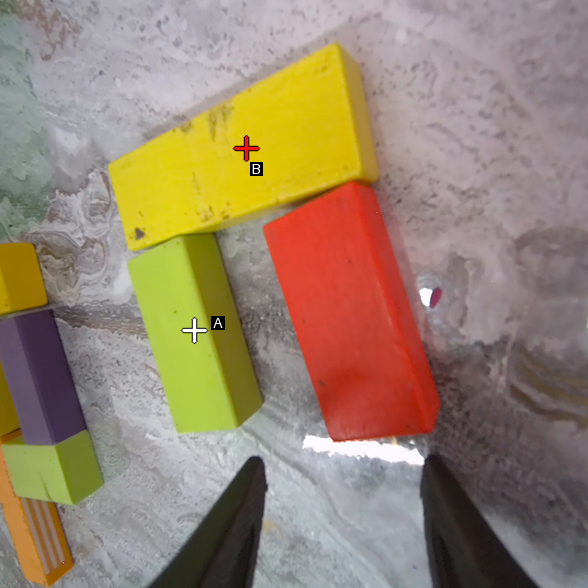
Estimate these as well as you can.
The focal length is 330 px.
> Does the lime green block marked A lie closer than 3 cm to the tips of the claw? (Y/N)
N.
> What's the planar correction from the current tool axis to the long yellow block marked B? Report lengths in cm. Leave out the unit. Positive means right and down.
-2.6, -8.0
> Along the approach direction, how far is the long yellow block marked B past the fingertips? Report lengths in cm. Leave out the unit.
3.2
